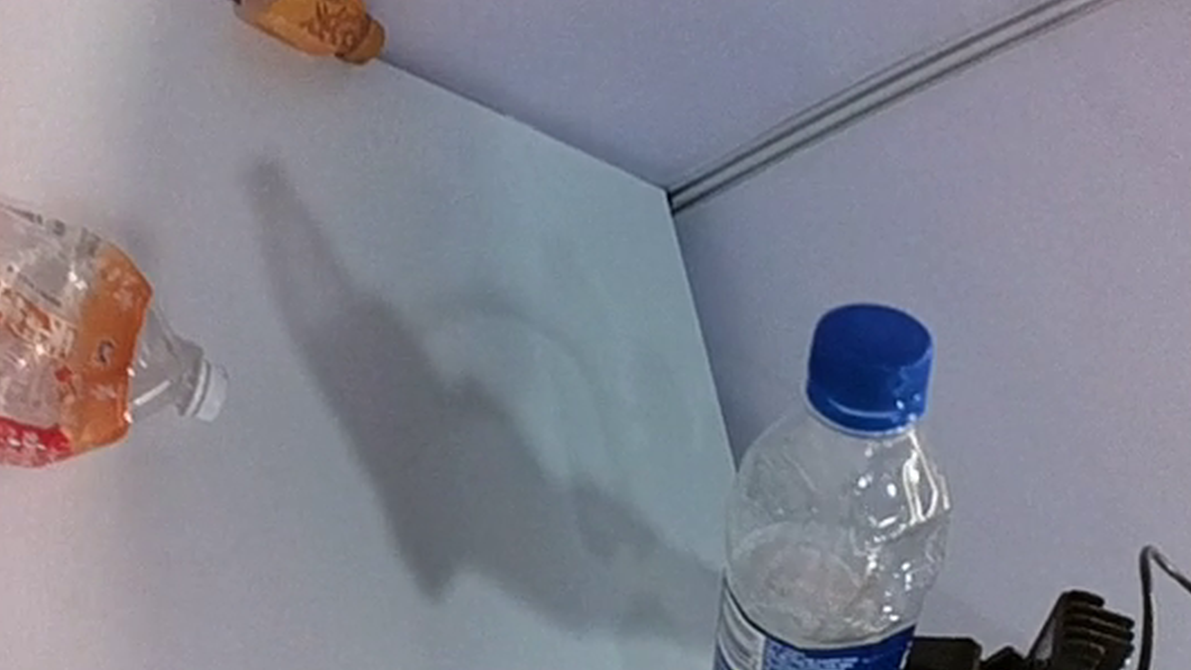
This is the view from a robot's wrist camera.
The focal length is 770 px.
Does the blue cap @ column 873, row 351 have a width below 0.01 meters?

no

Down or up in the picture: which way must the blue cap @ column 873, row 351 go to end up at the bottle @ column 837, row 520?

down

